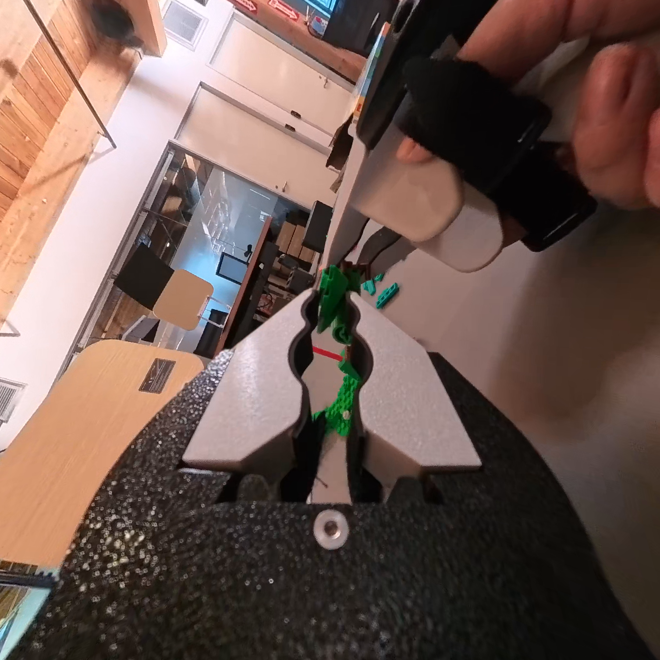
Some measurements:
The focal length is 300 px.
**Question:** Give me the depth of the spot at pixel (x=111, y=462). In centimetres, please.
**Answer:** 46.7 cm

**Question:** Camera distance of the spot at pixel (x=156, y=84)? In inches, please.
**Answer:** 144.1 in

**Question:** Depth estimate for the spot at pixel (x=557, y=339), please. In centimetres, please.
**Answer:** 12.2 cm

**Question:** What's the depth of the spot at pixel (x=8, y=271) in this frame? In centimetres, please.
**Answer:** 308.0 cm

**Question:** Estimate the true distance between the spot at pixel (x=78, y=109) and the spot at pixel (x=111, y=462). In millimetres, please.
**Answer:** 4692 mm

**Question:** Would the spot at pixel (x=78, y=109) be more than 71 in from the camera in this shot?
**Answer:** Yep

